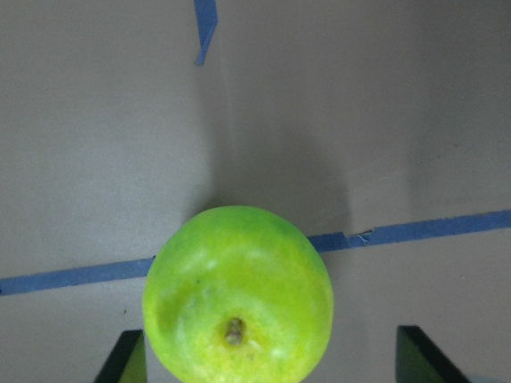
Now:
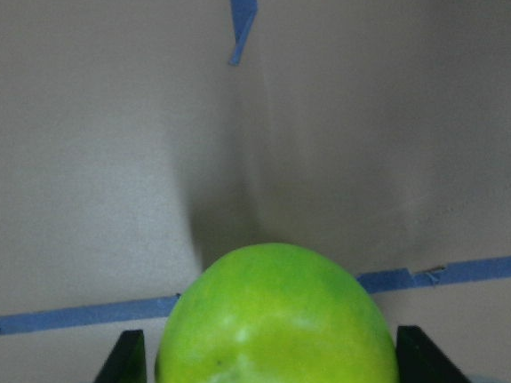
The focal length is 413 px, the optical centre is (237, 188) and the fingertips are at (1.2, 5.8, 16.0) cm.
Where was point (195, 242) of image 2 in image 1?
[168, 211]
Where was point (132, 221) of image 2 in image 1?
[116, 194]
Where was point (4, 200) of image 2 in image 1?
[7, 177]
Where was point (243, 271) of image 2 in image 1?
[214, 219]
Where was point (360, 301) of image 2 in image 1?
[302, 240]
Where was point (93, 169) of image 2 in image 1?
[83, 150]
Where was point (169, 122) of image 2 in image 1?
[146, 111]
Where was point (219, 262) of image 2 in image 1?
[194, 218]
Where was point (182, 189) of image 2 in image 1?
[158, 167]
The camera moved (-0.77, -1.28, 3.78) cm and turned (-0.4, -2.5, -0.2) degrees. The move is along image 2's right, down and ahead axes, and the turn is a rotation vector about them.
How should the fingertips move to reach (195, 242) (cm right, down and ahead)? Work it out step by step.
In image 1: (168, 211)
Lens distortion: small
Corrected for the turn = (168, 211) rotated by (0.4, 2.5, 0.2) degrees = (186, 208)
Shift in y = 208 - 242 = -34 px
Pixels from centre = 208 - 188 = 20 px
Depth = (focal length * move down - pixels from centre * move ahead) / shift = (413 * (-1.28) - 20 * 3.78) / (-34) = (-528.64 - 75.6) / (-34) = -604.24 / (-34) = 17.8 cm
Right of the camera = (x - centre x) * depth / focal length = (195 - 237) * 17.8 / 413 = -1.8 cm
Down from the camera = (y - centre y) * depth / focal length = (242 - 188) * 17.8 / 413 = 2.3 cm
Offset = (right, down, depth) - fingertips = (-1.8, 2.3, 17.8) - (1.2, 5.8, 16.0) = (-3.0, -3.5, 1.8) cm
Between the fingers? no
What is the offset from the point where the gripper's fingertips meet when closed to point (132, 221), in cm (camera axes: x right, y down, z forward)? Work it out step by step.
In image 1: (116, 194)
Lens distortion: small
Corrected for the turn = (116, 194) rotated by (0.4, 2.5, 0.2) degrees = (135, 191)
Shift in y = 191 - 221 = -30 px
Pixels from centre = 191 - 188 = 3 px
Depth = (focal length * move down - pixels from centre * move ahead) / shift = (413 * (-1.28) - 3 * 3.78) / (-30) = (-528.64 - 11.34) / (-30) = -539.98 / (-30) = 18.0 cm
Right of the camera = (x - centre x) * depth / focal length = (132 - 237) * 18.0 / 413 = -4.6 cm
Down from the camera = (y - centre y) * depth / focal length = (221 - 188) * 18.0 / 413 = 1.4 cm
Offset = (right, down, depth) - fingertips = (-4.6, 1.4, 18.0) - (1.2, 5.8, 16.0) = (-5.8, -4.4, 2.0) cm
Between the fingers? no
